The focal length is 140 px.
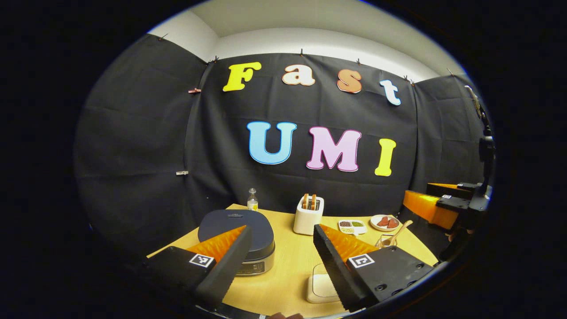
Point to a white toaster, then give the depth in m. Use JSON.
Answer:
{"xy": [308, 215], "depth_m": 0.595}

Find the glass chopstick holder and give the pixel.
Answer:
[383,241]

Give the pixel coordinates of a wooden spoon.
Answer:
(403, 227)

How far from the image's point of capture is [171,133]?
2.487ft

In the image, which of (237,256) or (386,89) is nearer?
(237,256)

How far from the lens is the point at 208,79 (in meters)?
0.922

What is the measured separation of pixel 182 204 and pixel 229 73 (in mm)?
1250

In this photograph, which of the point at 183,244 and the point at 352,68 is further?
the point at 352,68

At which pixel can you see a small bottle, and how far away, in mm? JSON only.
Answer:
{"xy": [251, 200], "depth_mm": 782}

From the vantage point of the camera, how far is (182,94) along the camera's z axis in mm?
775

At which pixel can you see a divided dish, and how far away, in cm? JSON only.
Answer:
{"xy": [352, 226], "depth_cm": 64.1}

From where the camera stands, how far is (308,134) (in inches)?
35.17

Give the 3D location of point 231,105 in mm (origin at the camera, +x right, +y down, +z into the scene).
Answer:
(-393, -489, 926)

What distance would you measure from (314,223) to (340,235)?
551 mm

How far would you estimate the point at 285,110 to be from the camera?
35.59 inches

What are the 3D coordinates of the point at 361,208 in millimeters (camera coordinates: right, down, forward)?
(545, 367, 844)

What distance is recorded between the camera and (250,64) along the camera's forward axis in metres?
0.890

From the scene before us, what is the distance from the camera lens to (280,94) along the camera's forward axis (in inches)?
35.55

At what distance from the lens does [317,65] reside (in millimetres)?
865

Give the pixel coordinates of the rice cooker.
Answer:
(254, 229)

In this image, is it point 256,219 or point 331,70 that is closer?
point 256,219

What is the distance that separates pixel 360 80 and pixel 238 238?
1255 mm

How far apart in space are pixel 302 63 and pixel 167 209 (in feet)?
5.275
